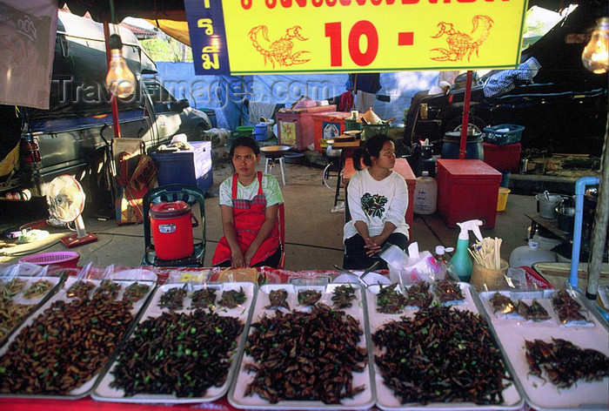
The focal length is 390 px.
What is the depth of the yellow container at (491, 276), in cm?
205.3
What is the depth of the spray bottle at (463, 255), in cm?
225.6
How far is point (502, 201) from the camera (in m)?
5.81
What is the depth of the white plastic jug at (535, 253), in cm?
330.9
